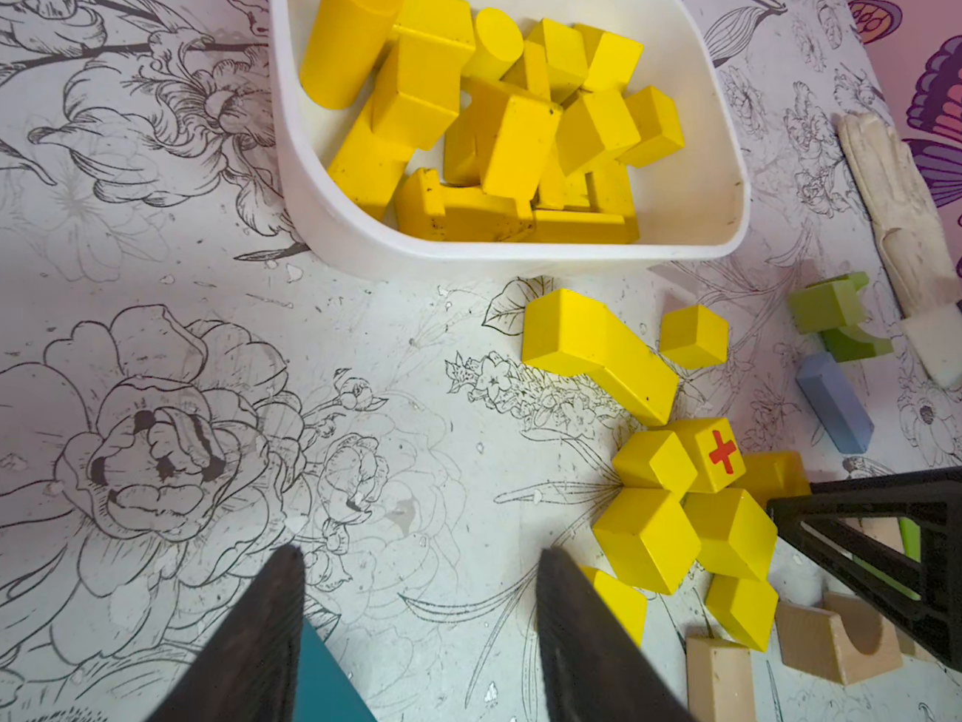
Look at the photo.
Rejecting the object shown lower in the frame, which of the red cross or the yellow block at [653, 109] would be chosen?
the yellow block
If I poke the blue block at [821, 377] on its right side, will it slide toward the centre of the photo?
yes
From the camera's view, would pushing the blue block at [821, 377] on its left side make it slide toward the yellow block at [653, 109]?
no
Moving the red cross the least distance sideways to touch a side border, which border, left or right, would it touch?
right
